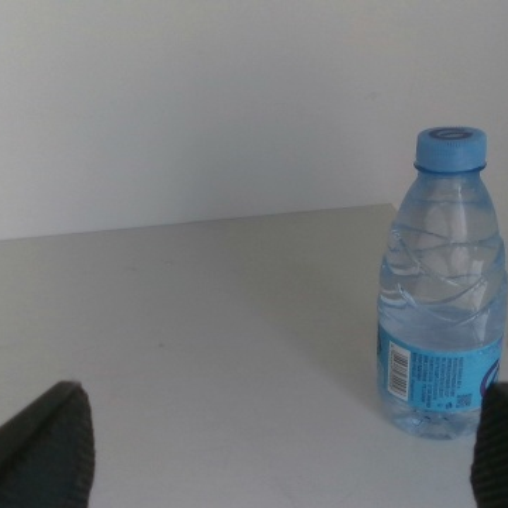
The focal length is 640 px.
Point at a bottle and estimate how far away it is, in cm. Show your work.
Location: (442, 297)
Edges: (443, 127), (443, 438)
Span in pixels = 438 - 127 = 311 px
True span ≈ 16.4 cm
Distance = focal length × true span / span in pixels = 640 × 16.4 / 311 = 33.7 cm
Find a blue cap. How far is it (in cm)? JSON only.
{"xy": [452, 147], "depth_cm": 29.7}
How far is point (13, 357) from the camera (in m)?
0.440
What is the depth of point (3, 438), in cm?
9.2
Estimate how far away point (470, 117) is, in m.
0.626
